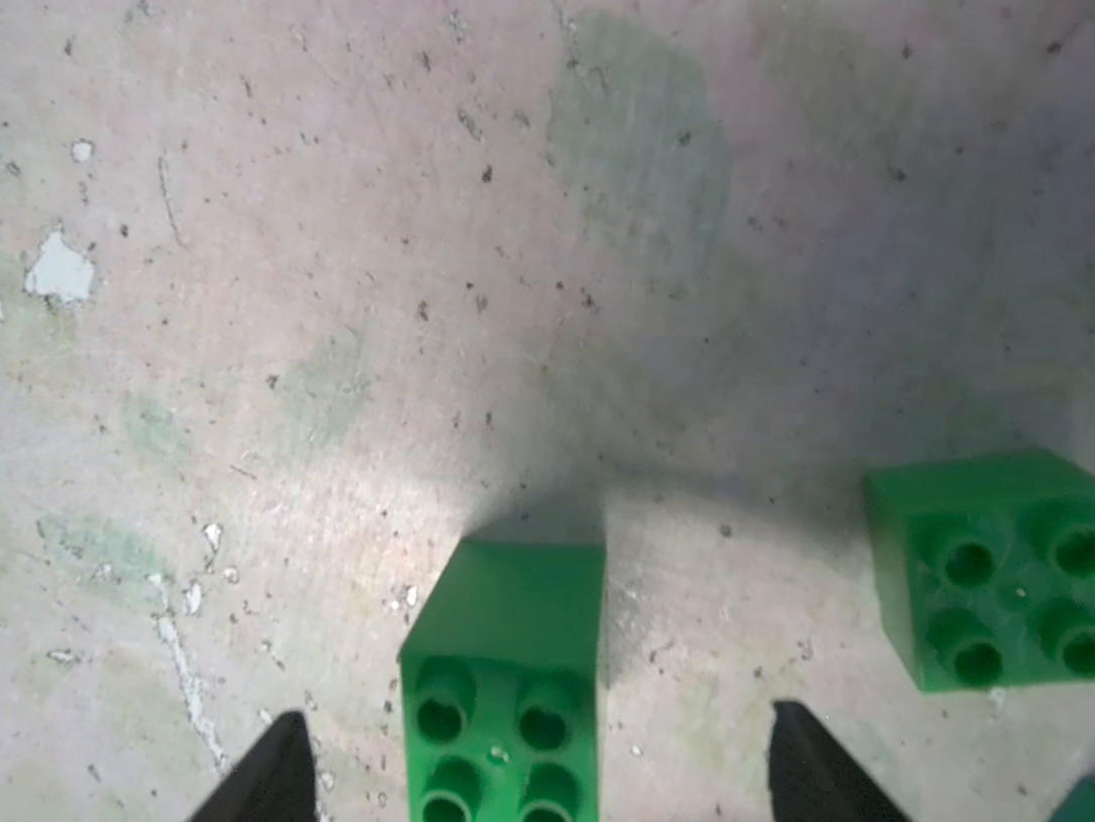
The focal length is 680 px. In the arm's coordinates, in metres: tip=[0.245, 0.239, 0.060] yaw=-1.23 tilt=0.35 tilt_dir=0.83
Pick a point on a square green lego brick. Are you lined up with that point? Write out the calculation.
Square green lego brick: at (508, 727)
Where the gripper would land: (541, 679)
Error right in the picture: about -0.006 m
Error up in the picture: about -0.007 m
Picture right, in the arm's axes = (cos(yaw), sin(yaw)) = (cos(-1.23), sin(-1.23)) = (0.334, -0.942)
Picture up, in the arm's axes = (-sin(yaw), cos(yaw)) = (0.942, 0.334)
Move = error right * picture right + error up * picture up = -0.006 * (0.334, -0.942) + (-0.007) * (0.942, 0.334) = (-0.009, 0.003) m
Target = tip + move = (0.245, 0.239) + (-0.009, 0.003) = (0.236, 0.242) m
Length of the move = sqrt((-0.009)^2 + 0.003^2) = 0.009 m
Lined up (within 0.02 m)? 0.009 < 0.02, so yes
